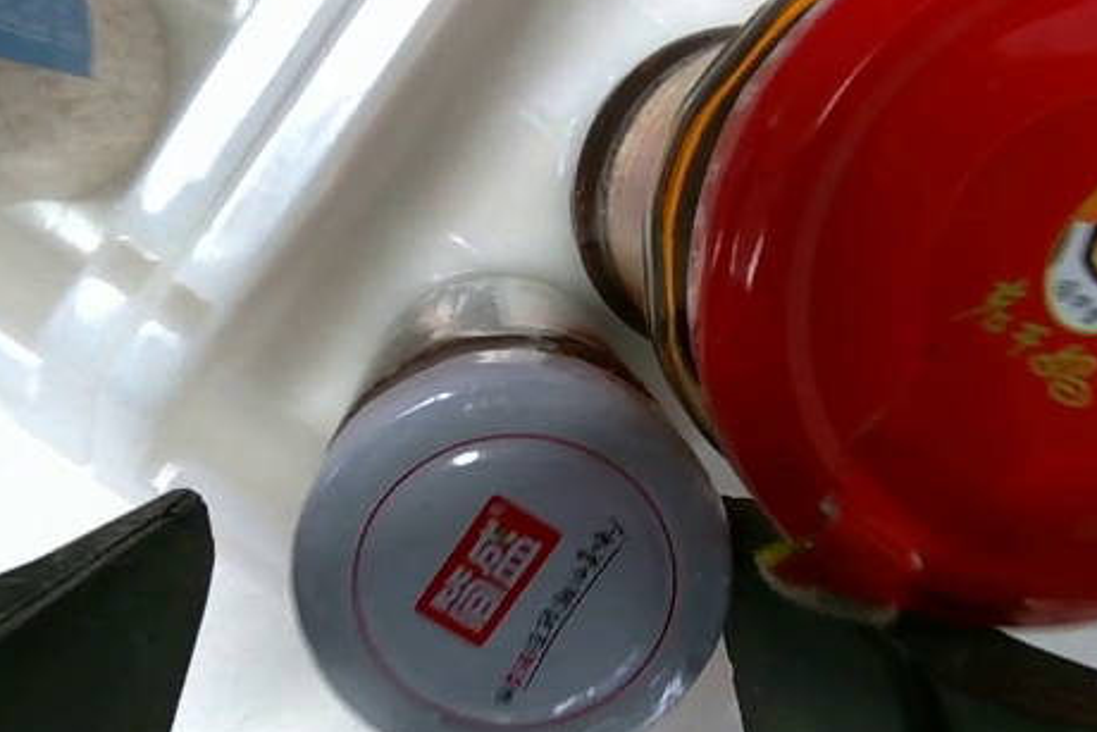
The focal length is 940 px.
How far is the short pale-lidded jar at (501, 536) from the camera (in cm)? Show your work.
Actual span ~ 5.5 cm
Edges: (323, 671), (662, 416)
Span in the image = sqrt((662 - 323)**2 + (671 - 416)**2) = 424 px
Depth = focal length * actual span / span in the image = 940 * 5.5 / 424 = 12.2 cm
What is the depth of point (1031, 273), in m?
0.079
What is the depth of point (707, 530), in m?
0.120
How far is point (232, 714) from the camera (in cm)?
24.5
